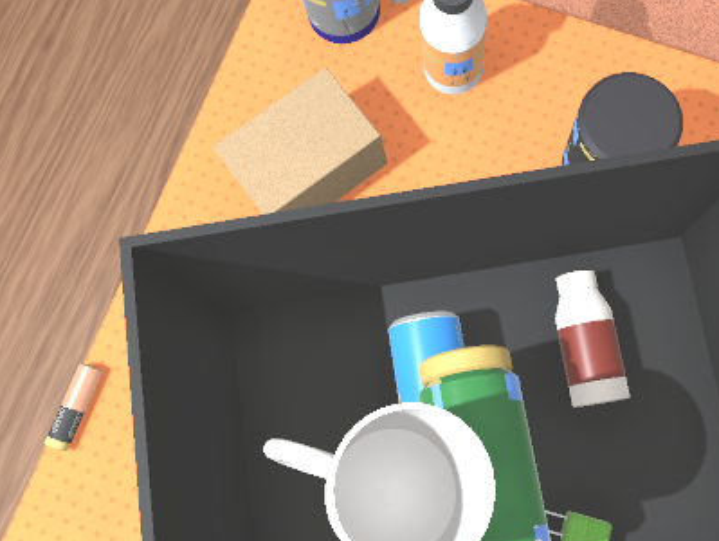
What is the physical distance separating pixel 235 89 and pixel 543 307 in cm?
32.1

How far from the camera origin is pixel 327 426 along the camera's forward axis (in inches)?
26.69

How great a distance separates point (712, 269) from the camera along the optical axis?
2.014 ft

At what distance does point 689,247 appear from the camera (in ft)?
2.168

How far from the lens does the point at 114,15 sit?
4.842ft

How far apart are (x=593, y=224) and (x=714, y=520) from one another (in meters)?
0.242

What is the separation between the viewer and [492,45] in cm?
73.3

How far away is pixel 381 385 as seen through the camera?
680 mm

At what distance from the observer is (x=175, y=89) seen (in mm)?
1435

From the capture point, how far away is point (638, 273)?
0.675 m

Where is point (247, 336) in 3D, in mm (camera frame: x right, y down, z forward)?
(-88, 52, 700)

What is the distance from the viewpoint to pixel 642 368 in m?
0.660

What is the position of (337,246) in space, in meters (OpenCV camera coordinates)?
(-0.014, -0.016, 0.556)

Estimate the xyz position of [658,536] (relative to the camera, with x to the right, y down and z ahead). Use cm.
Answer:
(22.2, 19.7, 63.3)
